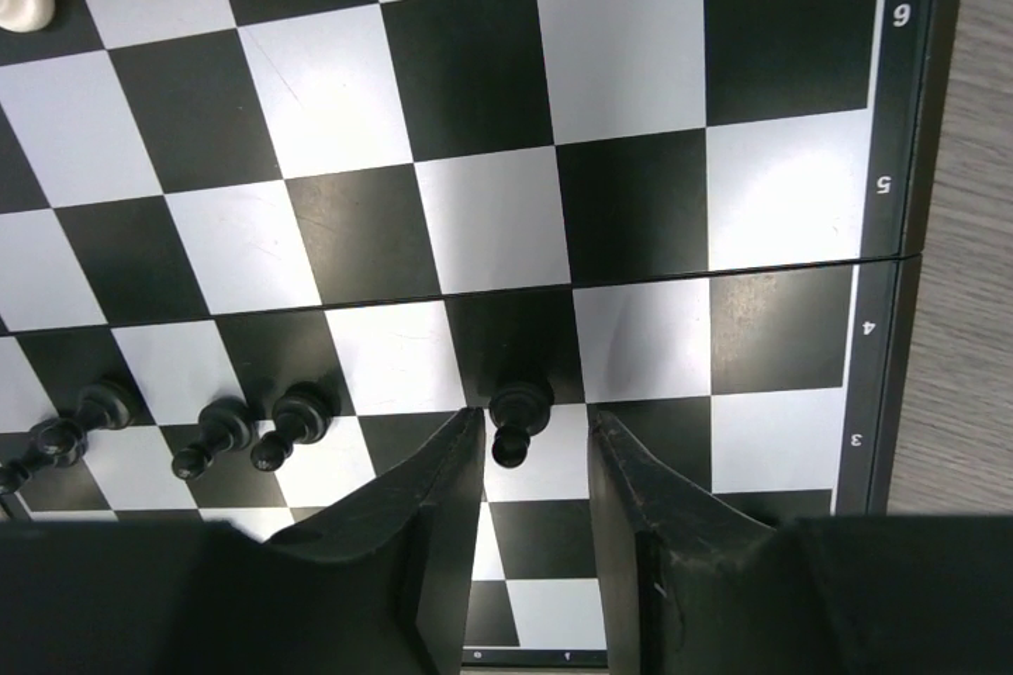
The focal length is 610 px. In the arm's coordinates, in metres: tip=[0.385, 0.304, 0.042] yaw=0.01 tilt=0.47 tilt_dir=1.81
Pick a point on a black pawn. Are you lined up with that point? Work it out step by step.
Black pawn: pixel (519, 404)
Where the gripper would land: (531, 417)
Offset right in the image ≈ -0.004 m
Offset up in the image ≈ 0.002 m
Image right, in the arm's axes = (cos(yaw), sin(yaw)) = (cos(0.01), sin(0.01)) = (1.000, 0.010)
Image up, in the arm's axes = (-sin(yaw), cos(yaw)) = (-0.010, 1.000)
Move = offset right × image right + offset up × image up = -0.004 × (1.000, 0.010) + 0.002 × (-0.010, 1.000) = (-0.004, 0.002) m
Goal = tip + move = (0.385, 0.304) + (-0.004, 0.002) = (0.381, 0.306) m
Distance to move = √((-0.004)² + 0.002²) = 0.004 m
Lined up (within 0.02 m)? 0.004 < 0.02, so yes
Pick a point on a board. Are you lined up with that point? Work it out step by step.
Board: pixel (379, 200)
Where the gripper would land: (531, 417)
Offset right in the image ≈ -0.036 m
Offset up in the image ≈ 0.050 m
Image right, in the arm's axes = (cos(yaw), sin(yaw)) = (cos(0.01), sin(0.01)) = (1.000, 0.010)
Image up, in the arm's axes = (-sin(yaw), cos(yaw)) = (-0.010, 1.000)
Move = offset right × image right + offset up × image up = -0.036 × (1.000, 0.010) + 0.050 × (-0.010, 1.000) = (-0.036, 0.050) m
Goal = tip + move = (0.385, 0.304) + (-0.036, 0.050) = (0.349, 0.354) m
Distance to move = √((-0.036)² + 0.050²) = 0.062 m
Lined up (within 0.02 m)? 0.062 ≥ 0.02, so no
